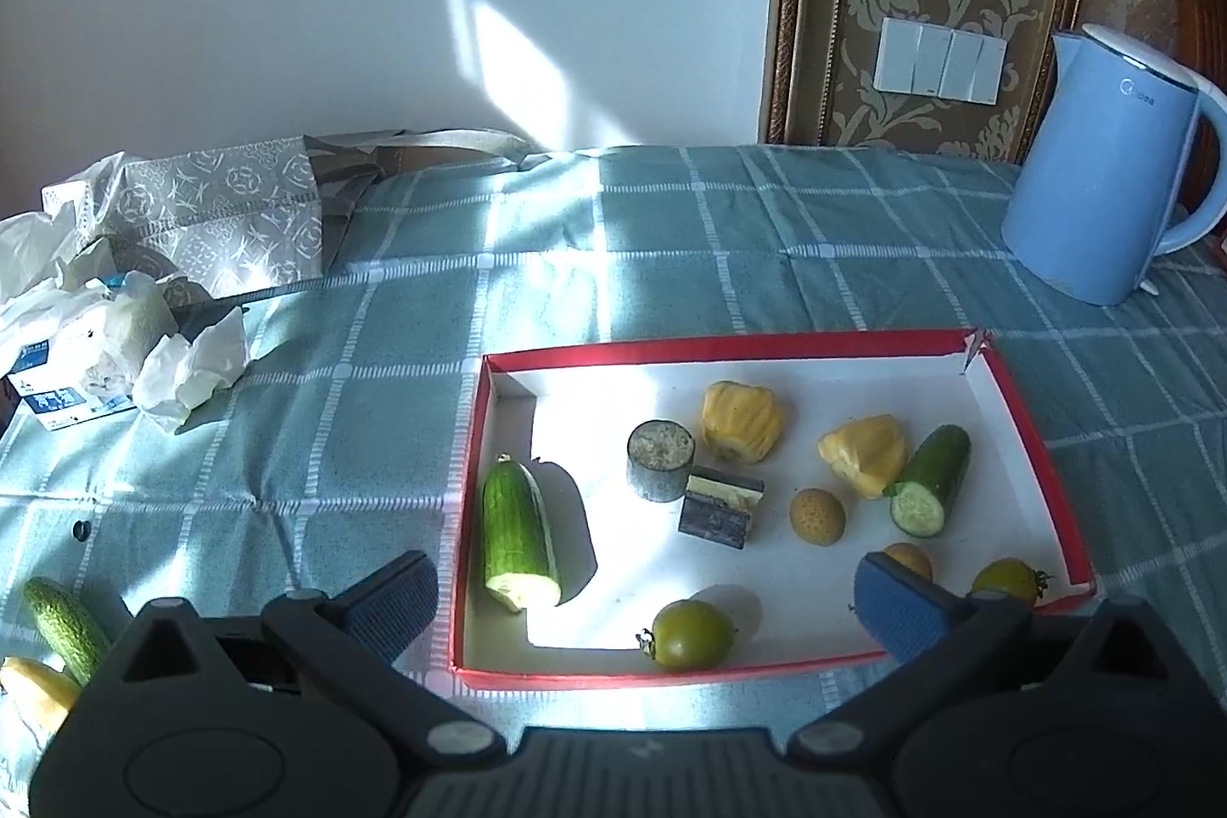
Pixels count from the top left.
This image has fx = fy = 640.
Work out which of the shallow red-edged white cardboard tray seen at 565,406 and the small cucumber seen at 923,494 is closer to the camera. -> the small cucumber
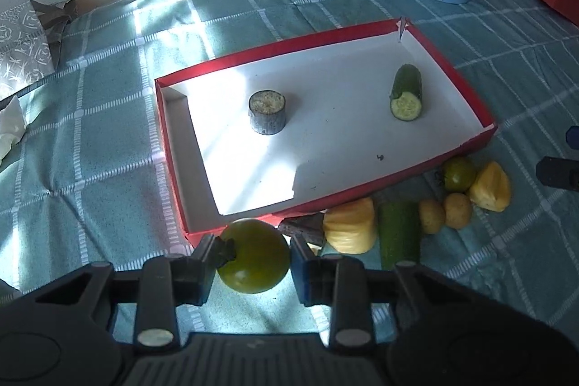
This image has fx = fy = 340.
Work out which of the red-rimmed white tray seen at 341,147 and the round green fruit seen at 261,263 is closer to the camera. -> the round green fruit
